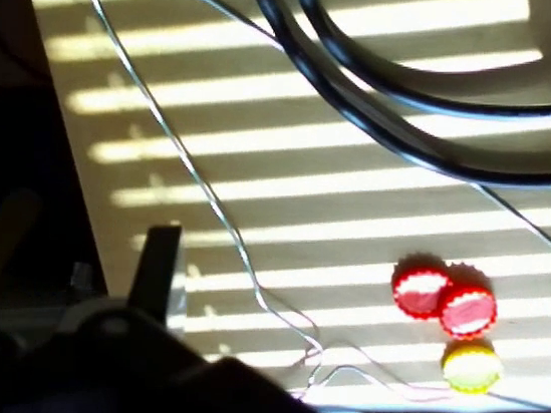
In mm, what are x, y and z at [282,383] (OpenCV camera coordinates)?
(4, 102, 433)

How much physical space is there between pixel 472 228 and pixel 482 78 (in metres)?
0.080

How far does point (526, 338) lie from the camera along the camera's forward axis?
41.2 cm

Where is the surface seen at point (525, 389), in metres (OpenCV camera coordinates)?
(0.141, 0.103, 0.430)

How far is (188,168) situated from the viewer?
36.4 centimetres

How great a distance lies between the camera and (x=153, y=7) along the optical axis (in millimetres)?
323

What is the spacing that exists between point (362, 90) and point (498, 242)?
110mm

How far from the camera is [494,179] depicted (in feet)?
1.166

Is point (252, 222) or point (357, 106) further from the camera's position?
point (252, 222)

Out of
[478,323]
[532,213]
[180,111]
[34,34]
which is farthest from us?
[34,34]

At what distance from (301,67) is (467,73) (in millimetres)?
77

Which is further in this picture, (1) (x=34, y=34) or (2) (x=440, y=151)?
(1) (x=34, y=34)

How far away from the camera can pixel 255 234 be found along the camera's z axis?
0.382 m

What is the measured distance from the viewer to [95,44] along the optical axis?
333 mm

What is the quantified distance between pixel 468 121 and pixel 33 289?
3.526ft

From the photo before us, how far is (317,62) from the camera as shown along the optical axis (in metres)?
0.334

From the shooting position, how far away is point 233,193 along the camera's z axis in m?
0.370

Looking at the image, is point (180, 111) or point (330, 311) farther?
point (330, 311)

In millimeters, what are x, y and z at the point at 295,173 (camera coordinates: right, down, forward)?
(10, -16, 364)

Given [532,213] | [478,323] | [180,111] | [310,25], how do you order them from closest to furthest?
[310,25] → [180,111] → [532,213] → [478,323]

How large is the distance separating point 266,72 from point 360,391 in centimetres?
20.1

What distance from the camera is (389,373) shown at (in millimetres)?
427

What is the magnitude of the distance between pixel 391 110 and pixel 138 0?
0.419 ft
